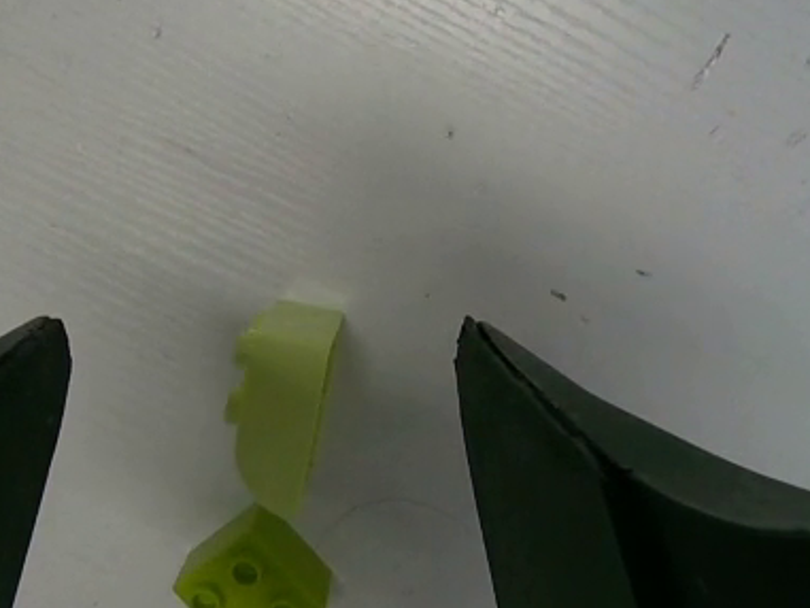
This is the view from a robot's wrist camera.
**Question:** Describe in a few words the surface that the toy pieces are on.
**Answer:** A scuffed, whitish flat surface

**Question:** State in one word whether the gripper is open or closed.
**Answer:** Open

**Question:** Find the left/right offset of the four-stud lime brick at pixel <251, 583> relative to the tips of the gripper. Measure in millimeters.
**Answer:** 6 left

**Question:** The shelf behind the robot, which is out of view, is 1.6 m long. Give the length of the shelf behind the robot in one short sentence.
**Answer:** The shelf behind the robot is 1.6 m long.

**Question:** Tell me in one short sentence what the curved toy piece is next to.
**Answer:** The curved piece is next to a lime-green toy brick with studs.

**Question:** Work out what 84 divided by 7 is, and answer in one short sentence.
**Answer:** 84 divided by 7 is 12.

